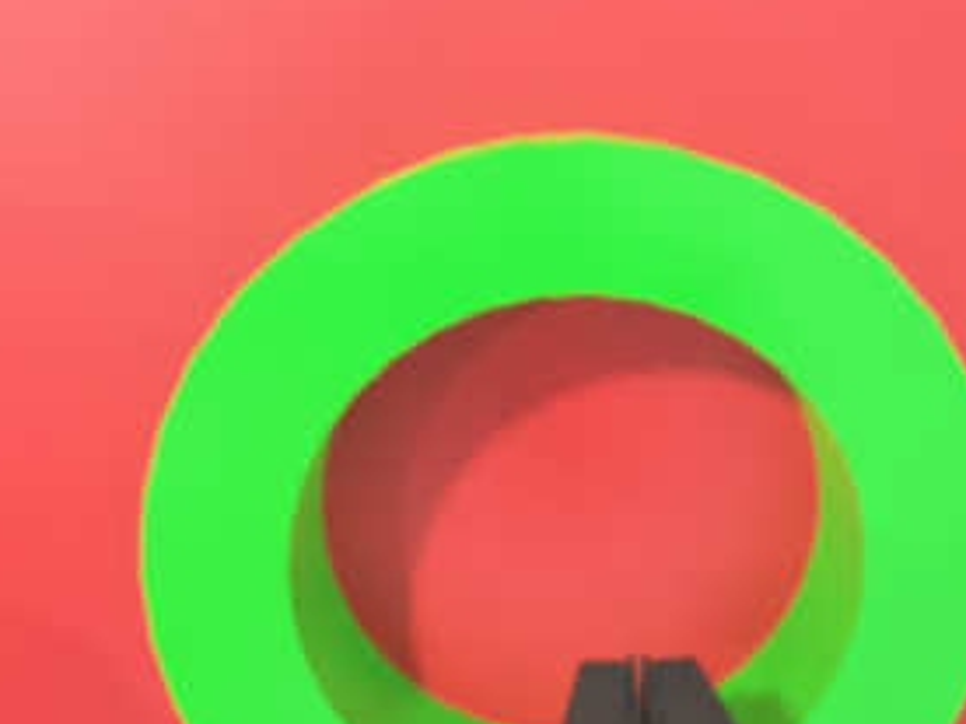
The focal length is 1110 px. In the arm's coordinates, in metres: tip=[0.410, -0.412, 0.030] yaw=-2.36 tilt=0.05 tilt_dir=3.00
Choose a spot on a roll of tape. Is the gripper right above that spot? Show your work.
Roll of tape: pixel (456, 250)
Where the gripper would land: (616, 572)
Error right in the picture ≈ -0.021 m
Error up in the picture ≈ 0.054 m
Picture right, in the arm's axes = (cos(yaw), sin(yaw)) = (cos(-2.36), sin(-2.36)) = (-0.710, -0.704)
Picture up, in the arm's axes = (-sin(yaw), cos(yaw)) = (0.704, -0.710)
Move = error right · picture right + error up · picture up = -0.021 · (-0.710, -0.704) + 0.054 · (0.704, -0.710) = (0.053, -0.024) m
Goal = tip + move = (0.410, -0.412) + (0.053, -0.024) = (0.463, -0.436) m
Distance to move = √(0.053² + (-0.024)²) = 0.058 m
Lined up (within 0.02 m)? 0.058 ≥ 0.02, so no
